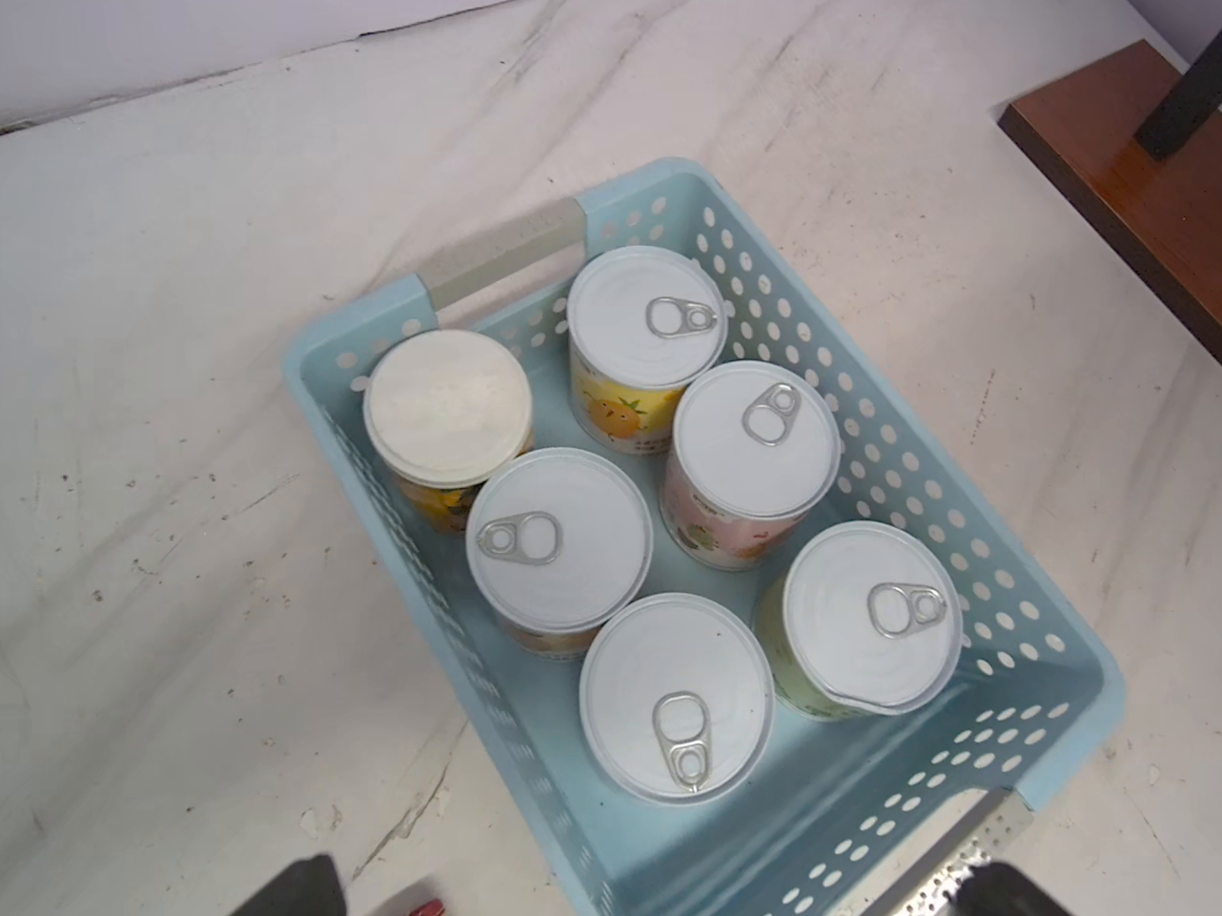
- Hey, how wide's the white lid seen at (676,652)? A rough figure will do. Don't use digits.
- seven centimetres
